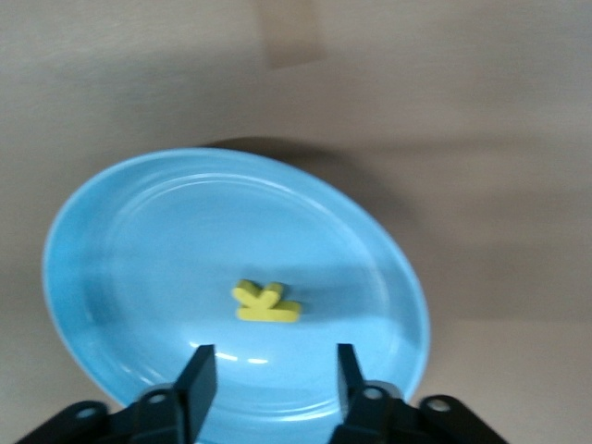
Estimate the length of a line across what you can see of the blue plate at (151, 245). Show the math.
True span ~ 18.8 cm
Edge pixels: (46, 295), (422, 295)
Apparent span = 422 - 46 = 376 px
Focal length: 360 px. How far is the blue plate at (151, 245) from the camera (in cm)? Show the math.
Distance from the camera = focal length * true span / apparent span = 360 * 18.8 / 376 = 18.0 cm
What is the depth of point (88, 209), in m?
0.165
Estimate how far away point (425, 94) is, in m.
0.141
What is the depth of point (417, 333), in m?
0.171
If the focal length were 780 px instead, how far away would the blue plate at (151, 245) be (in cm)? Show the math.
Distance from the camera = focal length * true span / apparent span = 780 * 18.8 / 376 = 39.0 cm
